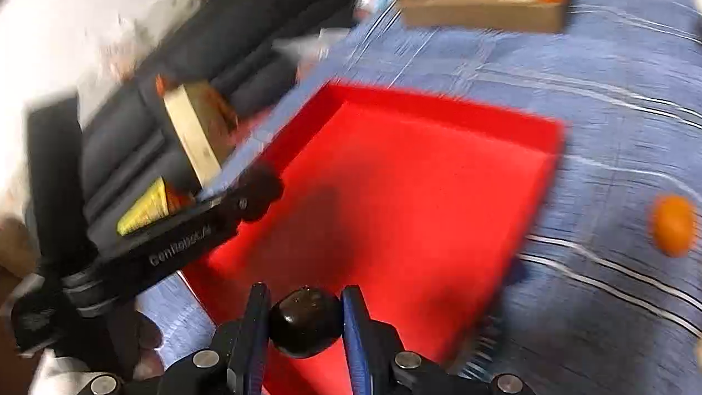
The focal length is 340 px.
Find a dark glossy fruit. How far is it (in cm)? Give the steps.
Pixel: (305, 321)
Endpoints: (286, 295), (326, 349)
Span in the image = sqrt((326 - 286)**2 + (349 - 295)**2) = 67 px
Physical span ~ 2.3 cm
Distance from the camera = focal length * physical span / span in the image = 340 * 2.3 / 67 = 11.7 cm
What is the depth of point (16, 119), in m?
1.025
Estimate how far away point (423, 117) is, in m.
0.268
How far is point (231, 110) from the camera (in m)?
1.028
